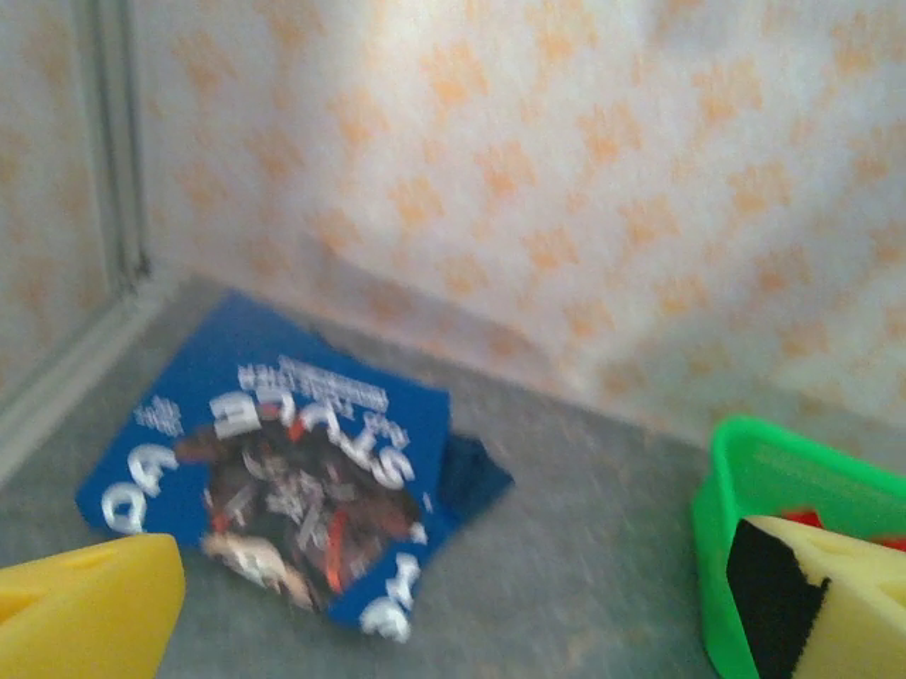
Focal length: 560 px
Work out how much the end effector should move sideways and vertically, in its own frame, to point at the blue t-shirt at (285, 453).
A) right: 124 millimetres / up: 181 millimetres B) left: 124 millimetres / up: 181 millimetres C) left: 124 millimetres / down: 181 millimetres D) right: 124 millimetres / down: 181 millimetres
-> C
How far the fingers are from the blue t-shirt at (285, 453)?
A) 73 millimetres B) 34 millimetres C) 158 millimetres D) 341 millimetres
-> D
